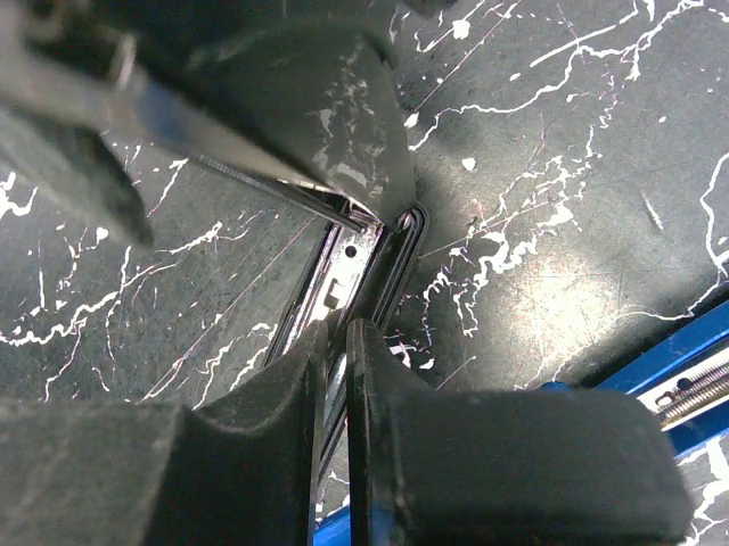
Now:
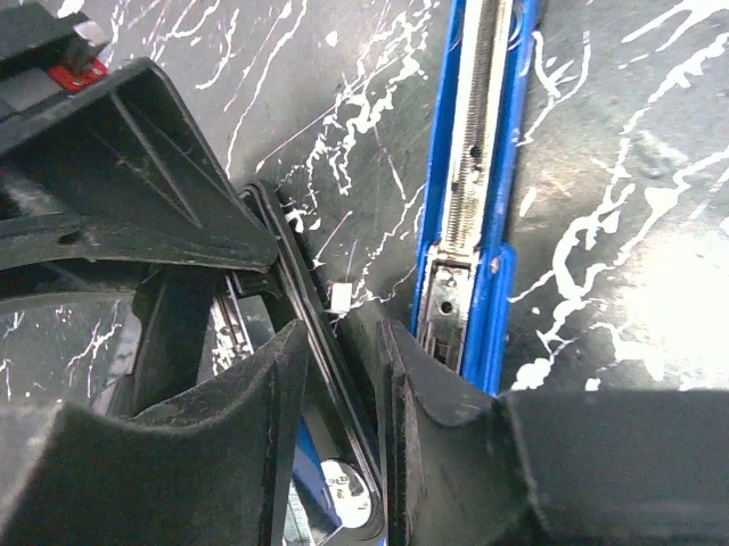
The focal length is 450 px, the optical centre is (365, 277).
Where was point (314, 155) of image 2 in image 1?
[434, 287]
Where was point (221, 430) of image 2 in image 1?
on the gripper
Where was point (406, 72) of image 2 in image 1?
[557, 218]
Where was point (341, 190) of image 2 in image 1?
[464, 331]
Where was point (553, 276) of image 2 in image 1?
[704, 454]
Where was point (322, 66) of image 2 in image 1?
[454, 192]
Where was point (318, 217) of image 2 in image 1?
[432, 356]
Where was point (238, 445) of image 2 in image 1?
on the gripper
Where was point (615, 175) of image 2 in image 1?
out of view
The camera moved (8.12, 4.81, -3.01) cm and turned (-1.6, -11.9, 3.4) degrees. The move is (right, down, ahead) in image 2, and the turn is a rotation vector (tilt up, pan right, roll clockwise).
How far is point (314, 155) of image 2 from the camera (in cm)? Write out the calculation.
Match in image 1: (434, 287)
Lens distortion: small
With the camera's turn undone = (434, 287) rotated by (1.6, 11.9, -3.4) degrees = (534, 267)
Disparity in x = 534 - 314 = 220 px
Pixels from centre = 534 - 365 = 169 px
Depth = (focal length * move right - pixels from centre * move ahead) / disparity = (450 * 8.12 - 169 * (-3.01)) / 220 = (3654 - (-508.69)) / 220 = 4162.69 / 220 = 18.9 cm
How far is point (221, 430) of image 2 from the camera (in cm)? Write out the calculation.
Match in image 1: it moves with the camera, so can't triangulate
Depth by eye ~ 6.2 cm
